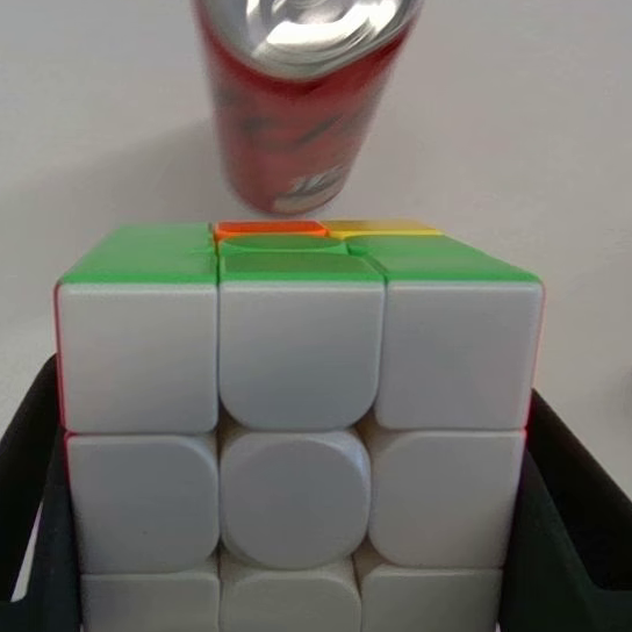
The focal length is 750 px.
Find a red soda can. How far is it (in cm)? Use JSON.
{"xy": [302, 24], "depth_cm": 18.4}
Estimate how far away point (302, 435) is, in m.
0.097
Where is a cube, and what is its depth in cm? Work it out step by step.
Position in the image: (143, 487)
Endpoints: (73, 504), (217, 501)
Apparent size = √((217 - 73)² + (504 - 501)²) = 144 px
True size ≈ 1.9 cm
Depth = focal length · true size / apparent size = 750 · 1.9 / 144 = 9.9 cm
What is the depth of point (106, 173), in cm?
33.6
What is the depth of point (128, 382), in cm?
9.4
